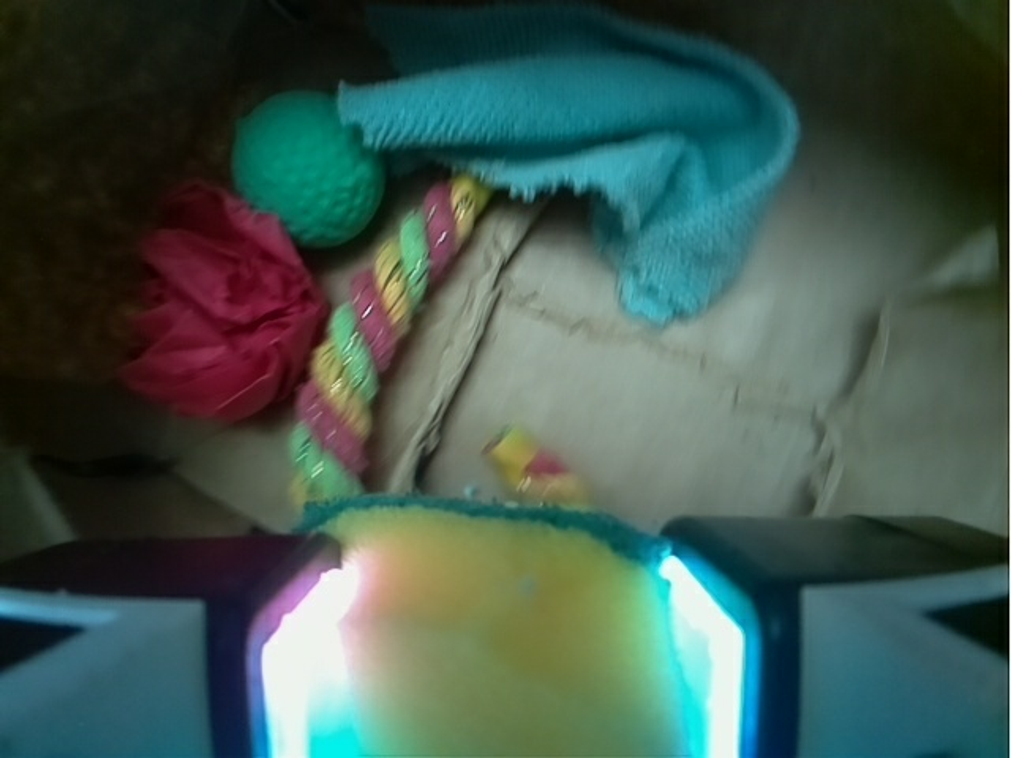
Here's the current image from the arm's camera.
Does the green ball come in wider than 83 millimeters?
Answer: No
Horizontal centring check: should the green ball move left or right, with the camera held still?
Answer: Right
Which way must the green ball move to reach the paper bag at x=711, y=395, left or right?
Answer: Right
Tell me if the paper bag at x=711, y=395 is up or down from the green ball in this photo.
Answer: Down
